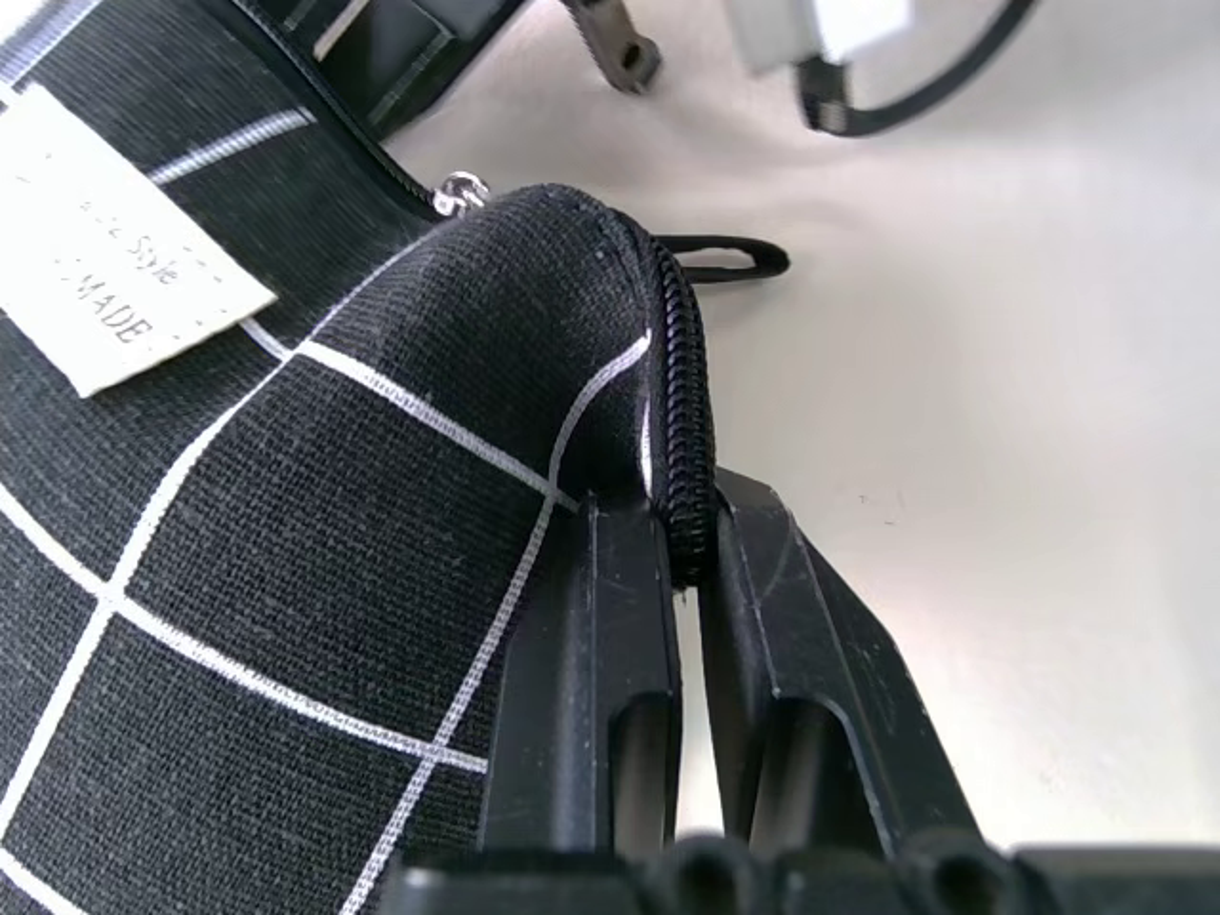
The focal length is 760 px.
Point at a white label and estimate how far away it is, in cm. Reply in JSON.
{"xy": [117, 241], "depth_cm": 10.2}
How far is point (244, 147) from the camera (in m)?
0.113
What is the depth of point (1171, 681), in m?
0.145
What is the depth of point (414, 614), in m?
0.084
